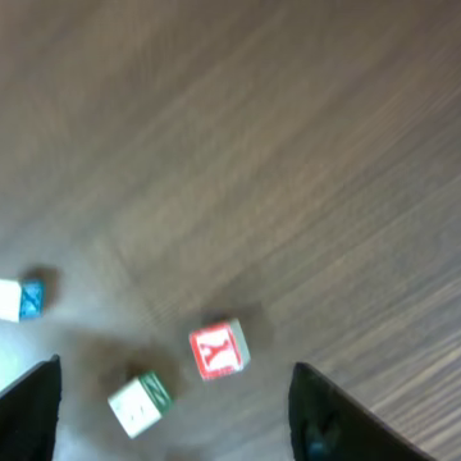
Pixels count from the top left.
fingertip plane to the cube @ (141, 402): 14.1 centimetres
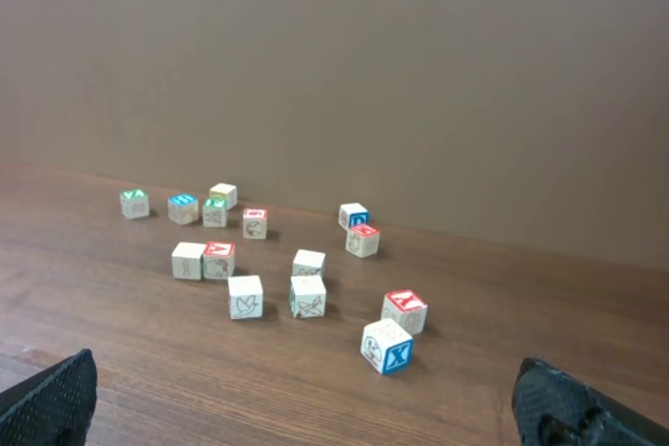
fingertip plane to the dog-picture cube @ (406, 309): 25.2 centimetres
